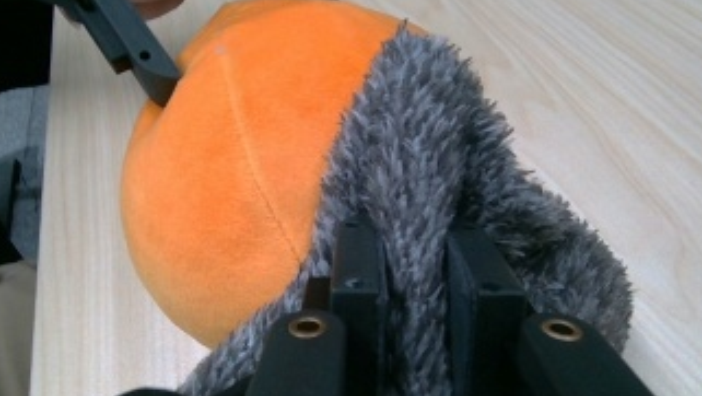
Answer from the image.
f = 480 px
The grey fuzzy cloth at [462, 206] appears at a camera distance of 0.093 m.
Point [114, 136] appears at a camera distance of 0.272 m.
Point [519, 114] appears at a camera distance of 0.239 m.
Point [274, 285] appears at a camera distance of 0.111 m.
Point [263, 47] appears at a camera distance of 0.132 m.
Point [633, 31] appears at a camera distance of 0.270 m.
